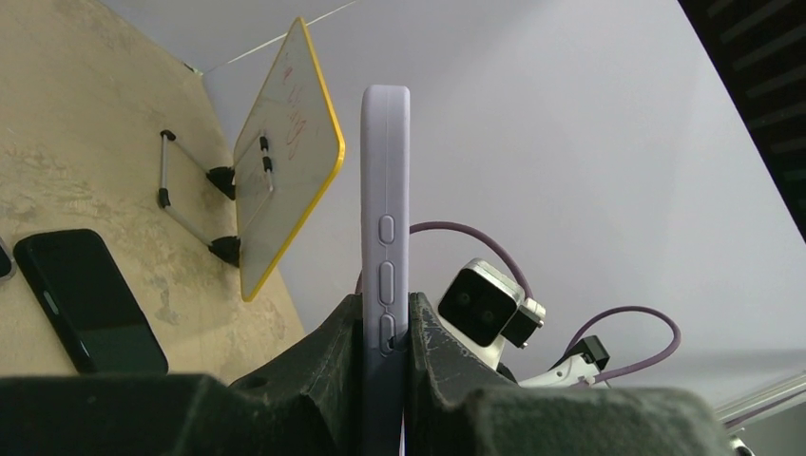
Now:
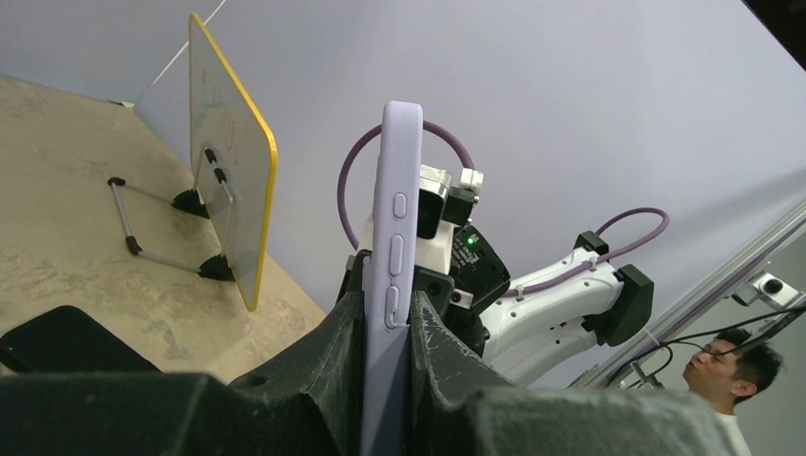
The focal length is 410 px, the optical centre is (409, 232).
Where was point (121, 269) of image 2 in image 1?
[145, 215]
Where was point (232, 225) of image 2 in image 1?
[260, 213]
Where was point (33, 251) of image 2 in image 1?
[79, 169]
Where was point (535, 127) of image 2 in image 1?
[561, 224]
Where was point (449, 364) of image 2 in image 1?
on the gripper
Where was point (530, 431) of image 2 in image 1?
on the gripper
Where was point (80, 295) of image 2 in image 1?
[103, 226]
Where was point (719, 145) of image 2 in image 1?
[723, 300]
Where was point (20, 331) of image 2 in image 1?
[44, 237]
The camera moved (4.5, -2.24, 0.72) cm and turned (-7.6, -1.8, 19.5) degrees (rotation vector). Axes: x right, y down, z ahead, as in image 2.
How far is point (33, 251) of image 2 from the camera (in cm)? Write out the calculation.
Match in image 1: (79, 169)
Lens distortion: small
Without the rotation = (79, 169) rotated by (7.6, 1.8, -19.5) degrees = (85, 227)
Parallax in x = 85 − 33 = 52 px
Pixels from centre = 85 − 409 = -324 px
Depth = (focal length × move right − pixels from centre × move ahead) ÷ parallax = (410 × 4.5 − (-324) × 0.72) ÷ 52 = (1845 − (-233.28)) ÷ 52 = 2078.28 ÷ 52 = 40.0 cm
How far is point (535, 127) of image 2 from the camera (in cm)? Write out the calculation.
Match in image 1: (561, 224)
Lens distortion: small
Without the rotation = (561, 224) rotated by (7.6, 1.8, -19.5) degrees = (558, 115)
Parallax in x = 558 − 535 = 23 px
Pixels from centre = 558 − 409 = 149 px
Depth = (focal length × move right − pixels from centre × move ahead) ÷ parallax = (410 × 4.5 − 149 × 0.72) ÷ 23 = (1845 − 107.28) ÷ 23 = 1737.72 ÷ 23 = 75.6 cm
